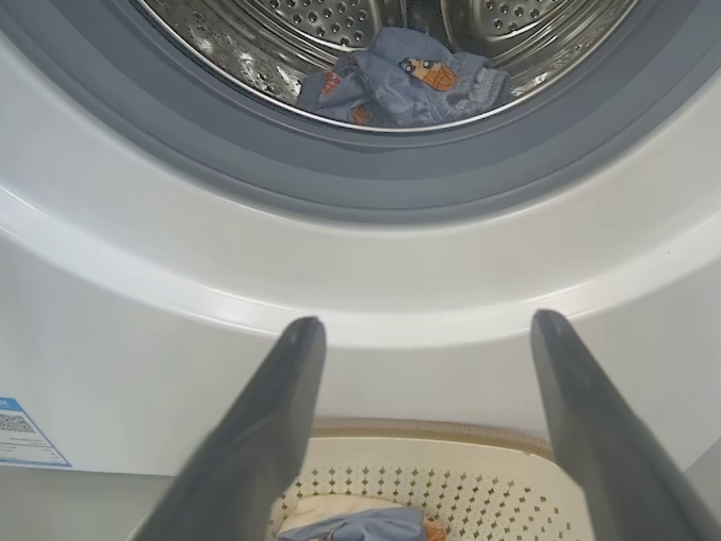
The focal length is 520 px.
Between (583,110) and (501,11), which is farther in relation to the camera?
(501,11)

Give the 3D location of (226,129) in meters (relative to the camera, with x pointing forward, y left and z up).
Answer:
(0.267, 0.064, 0.069)

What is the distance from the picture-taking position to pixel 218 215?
28.8 cm

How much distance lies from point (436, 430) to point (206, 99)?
262mm

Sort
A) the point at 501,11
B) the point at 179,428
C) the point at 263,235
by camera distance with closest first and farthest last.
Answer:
the point at 263,235
the point at 179,428
the point at 501,11

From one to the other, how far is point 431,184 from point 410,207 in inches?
0.67

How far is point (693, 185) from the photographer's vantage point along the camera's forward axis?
0.240 metres

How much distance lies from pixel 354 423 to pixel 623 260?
0.716ft

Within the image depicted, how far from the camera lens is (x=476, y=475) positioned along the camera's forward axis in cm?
39.5

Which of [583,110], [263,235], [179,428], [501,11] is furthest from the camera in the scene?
[501,11]

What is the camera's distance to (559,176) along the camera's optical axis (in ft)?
0.818

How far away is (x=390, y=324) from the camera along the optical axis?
0.321m

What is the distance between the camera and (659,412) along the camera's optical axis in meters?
0.362

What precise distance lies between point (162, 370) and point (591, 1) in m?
0.515

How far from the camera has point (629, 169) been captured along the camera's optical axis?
243mm

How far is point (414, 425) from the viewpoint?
37.7cm

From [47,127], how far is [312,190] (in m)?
0.121

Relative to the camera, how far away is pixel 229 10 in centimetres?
55.4

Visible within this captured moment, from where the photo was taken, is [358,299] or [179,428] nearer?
[358,299]

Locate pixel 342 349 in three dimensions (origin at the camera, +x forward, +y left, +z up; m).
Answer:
(0.329, 0.011, -0.049)

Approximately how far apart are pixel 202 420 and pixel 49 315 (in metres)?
0.128

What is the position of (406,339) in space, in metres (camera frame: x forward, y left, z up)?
(0.321, -0.028, -0.043)

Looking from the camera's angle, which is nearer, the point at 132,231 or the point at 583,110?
the point at 583,110
